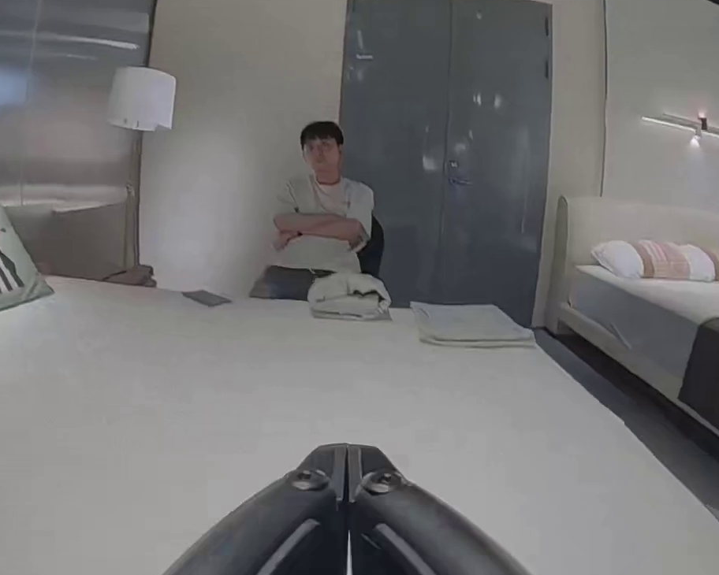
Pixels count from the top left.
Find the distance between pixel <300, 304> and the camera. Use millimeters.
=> 1341
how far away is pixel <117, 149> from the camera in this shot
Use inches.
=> 95.7
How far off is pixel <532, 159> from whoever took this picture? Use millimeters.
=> 2794
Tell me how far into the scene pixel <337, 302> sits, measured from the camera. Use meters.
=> 1.205
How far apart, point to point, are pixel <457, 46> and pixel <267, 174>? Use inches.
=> 59.9
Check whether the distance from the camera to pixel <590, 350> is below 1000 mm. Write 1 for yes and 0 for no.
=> 0
